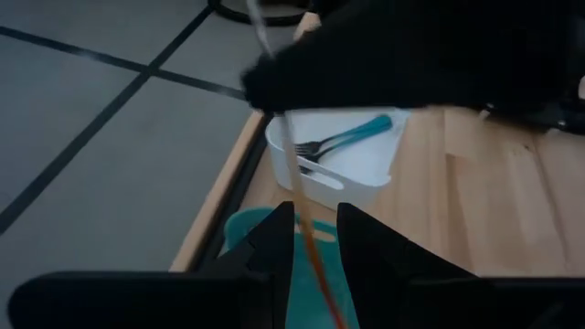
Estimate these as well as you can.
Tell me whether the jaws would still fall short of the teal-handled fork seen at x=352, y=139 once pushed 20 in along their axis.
no
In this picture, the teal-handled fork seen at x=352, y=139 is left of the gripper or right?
right
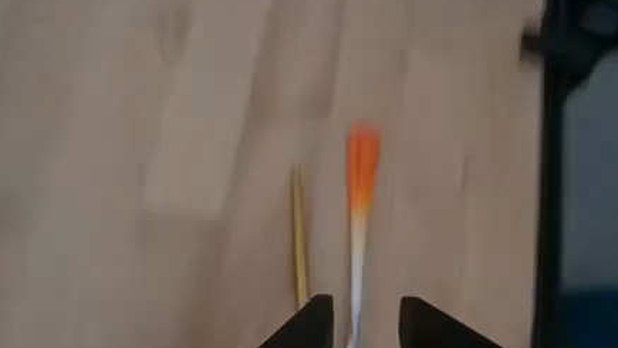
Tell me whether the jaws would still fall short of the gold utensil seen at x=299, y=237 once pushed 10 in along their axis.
no
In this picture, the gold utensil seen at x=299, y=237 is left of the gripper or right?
left
